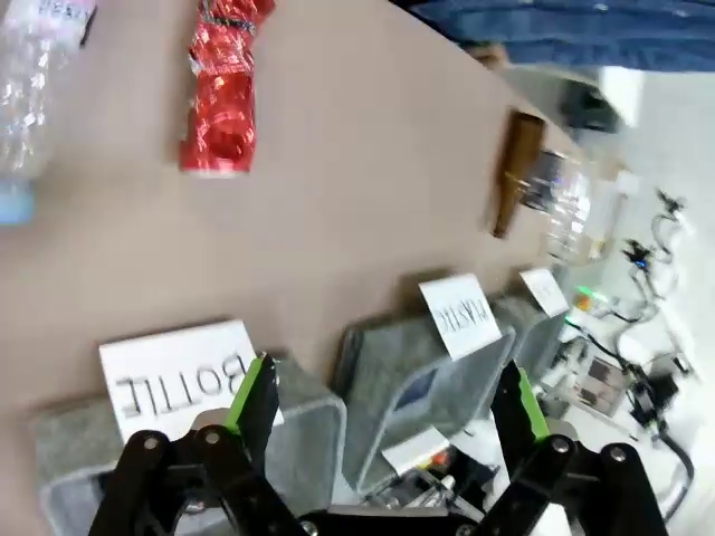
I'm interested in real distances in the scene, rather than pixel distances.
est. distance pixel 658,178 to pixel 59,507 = 3.524 meters
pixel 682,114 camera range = 2.215 meters
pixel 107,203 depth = 0.242 meters
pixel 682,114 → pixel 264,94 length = 3.392 meters
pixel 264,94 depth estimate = 0.292 meters
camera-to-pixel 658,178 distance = 2.457 meters
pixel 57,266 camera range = 0.230 meters
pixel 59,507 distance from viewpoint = 0.214 meters
